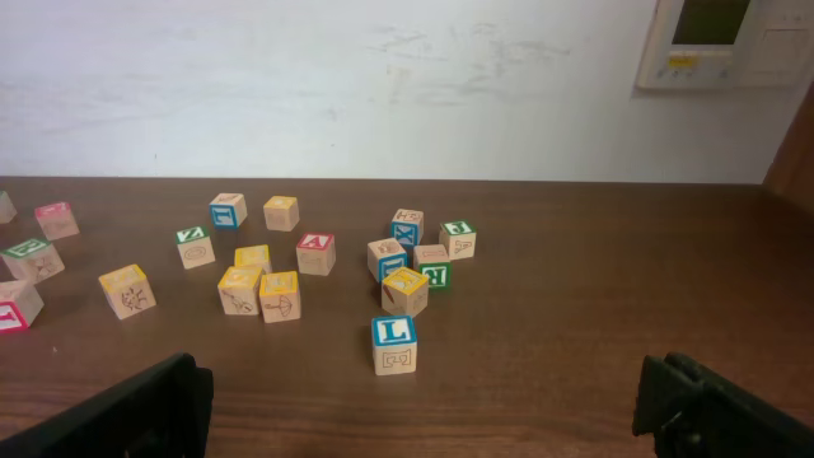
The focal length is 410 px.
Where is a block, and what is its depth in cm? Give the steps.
Location: (394, 330)
Edges: (393, 317), (396, 373)
Apparent size = √((396 - 393)² + (373 - 317)²) = 56 px
Real size ≈ 4.1 cm
Depth = focal length · real size / apparent size = 410 · 4.1 / 56 = 30.0 cm
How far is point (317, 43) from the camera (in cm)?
54.0
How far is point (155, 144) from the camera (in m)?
0.603
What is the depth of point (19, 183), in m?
0.598
